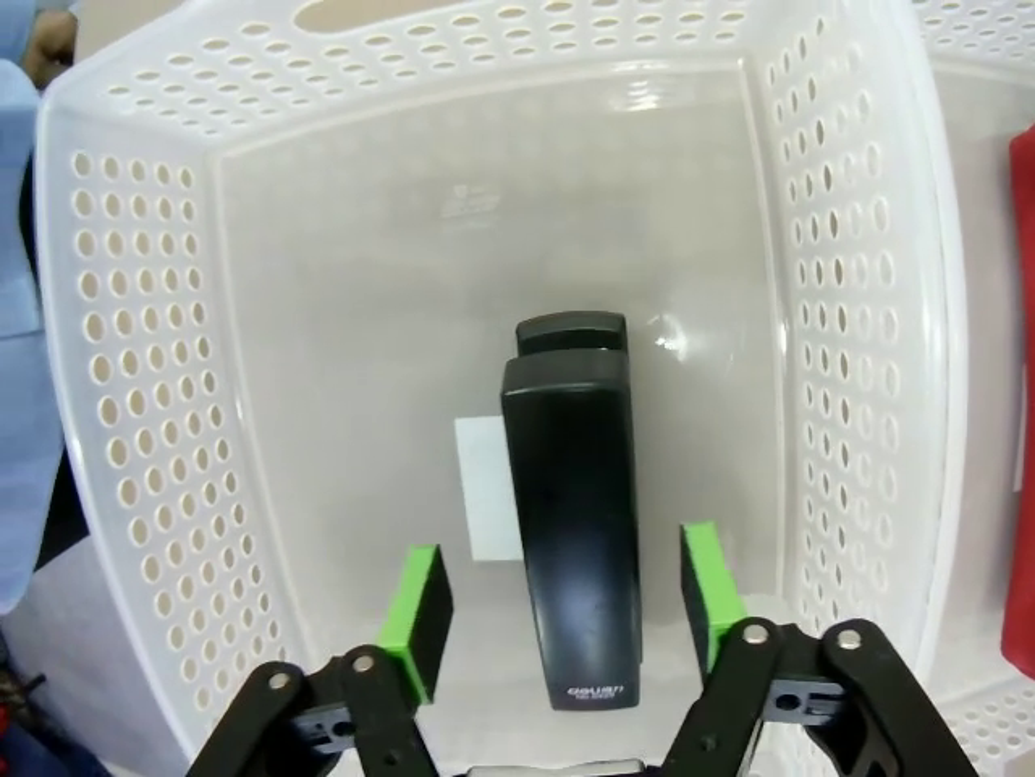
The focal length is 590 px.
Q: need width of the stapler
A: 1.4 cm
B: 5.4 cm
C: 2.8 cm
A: C
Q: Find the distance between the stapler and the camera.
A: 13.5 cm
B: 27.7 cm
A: A
